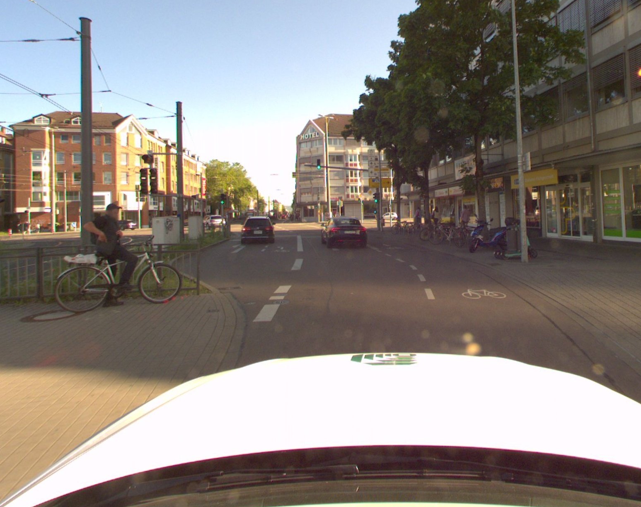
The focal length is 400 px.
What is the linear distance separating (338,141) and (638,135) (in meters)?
66.2

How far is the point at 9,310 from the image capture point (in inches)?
295

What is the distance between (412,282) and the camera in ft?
27.9

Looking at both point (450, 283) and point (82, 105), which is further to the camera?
point (82, 105)

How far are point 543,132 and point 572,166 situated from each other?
3617 millimetres

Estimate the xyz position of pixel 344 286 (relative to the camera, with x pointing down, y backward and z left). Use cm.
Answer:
(65, -841, -54)

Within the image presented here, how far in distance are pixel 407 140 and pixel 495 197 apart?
11.2 metres

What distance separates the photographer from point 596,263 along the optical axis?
9797mm

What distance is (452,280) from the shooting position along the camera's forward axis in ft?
28.1

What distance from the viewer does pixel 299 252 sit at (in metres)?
17.0

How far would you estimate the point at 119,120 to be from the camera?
74608 mm

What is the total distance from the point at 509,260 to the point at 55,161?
79322 mm

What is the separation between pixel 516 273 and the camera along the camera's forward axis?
892cm

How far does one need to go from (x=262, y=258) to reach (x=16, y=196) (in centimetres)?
7146

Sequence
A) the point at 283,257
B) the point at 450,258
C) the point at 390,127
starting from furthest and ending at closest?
1. the point at 390,127
2. the point at 283,257
3. the point at 450,258

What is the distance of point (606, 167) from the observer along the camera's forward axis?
1345 centimetres

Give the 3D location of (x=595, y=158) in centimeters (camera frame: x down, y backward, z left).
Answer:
(-314, -1230, -943)

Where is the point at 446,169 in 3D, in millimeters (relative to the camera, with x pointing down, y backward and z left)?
(-6353, -29619, -9885)

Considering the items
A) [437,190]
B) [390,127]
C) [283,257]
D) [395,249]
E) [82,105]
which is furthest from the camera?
[437,190]

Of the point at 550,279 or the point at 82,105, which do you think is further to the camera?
the point at 82,105

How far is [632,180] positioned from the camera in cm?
1398

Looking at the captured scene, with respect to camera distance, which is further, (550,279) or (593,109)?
(593,109)

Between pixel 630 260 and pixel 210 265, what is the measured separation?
1221cm
